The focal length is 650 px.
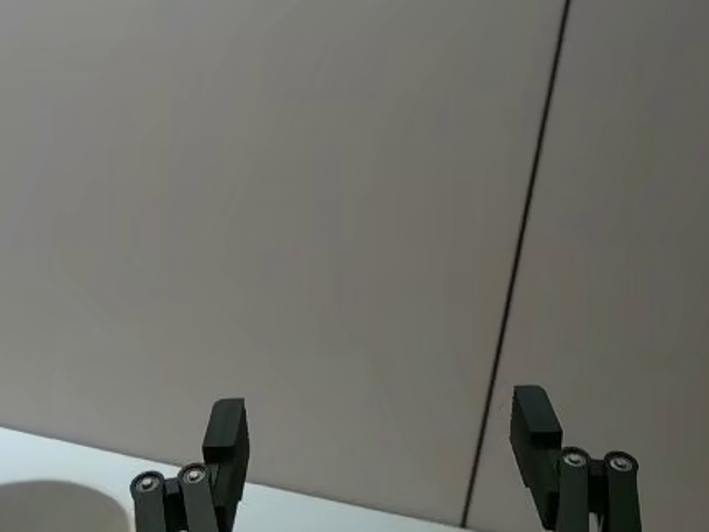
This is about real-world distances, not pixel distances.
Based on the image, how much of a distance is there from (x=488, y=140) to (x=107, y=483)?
0.389 meters

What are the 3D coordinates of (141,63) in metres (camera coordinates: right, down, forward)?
(-0.163, -0.156, 0.487)

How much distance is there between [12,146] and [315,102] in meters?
0.254

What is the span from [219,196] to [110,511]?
25.3cm

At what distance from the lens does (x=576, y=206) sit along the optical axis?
458 mm

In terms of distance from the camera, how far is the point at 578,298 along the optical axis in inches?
18.55

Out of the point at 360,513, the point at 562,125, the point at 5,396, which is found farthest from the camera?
the point at 5,396

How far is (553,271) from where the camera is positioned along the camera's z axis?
470 mm

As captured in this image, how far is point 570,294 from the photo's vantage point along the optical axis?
0.472 m

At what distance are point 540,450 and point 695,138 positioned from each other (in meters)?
0.369

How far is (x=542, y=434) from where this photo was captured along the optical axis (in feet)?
0.488

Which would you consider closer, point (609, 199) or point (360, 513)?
point (609, 199)

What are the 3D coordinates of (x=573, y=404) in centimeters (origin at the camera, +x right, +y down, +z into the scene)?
(16.4, 10.3, 48.9)

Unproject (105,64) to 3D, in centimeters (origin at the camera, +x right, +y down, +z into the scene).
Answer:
(-19.2, -15.6, 49.1)

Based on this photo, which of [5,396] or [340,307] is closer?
[340,307]

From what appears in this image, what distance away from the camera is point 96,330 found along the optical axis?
54.1 cm

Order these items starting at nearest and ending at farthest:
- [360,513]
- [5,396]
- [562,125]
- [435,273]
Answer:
[562,125] → [435,273] → [360,513] → [5,396]

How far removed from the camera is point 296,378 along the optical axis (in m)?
0.521

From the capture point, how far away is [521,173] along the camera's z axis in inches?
18.07

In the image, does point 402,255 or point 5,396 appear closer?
point 402,255

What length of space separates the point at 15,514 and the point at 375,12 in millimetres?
373

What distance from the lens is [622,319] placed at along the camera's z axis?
46.9 cm

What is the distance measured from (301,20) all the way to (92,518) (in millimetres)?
343
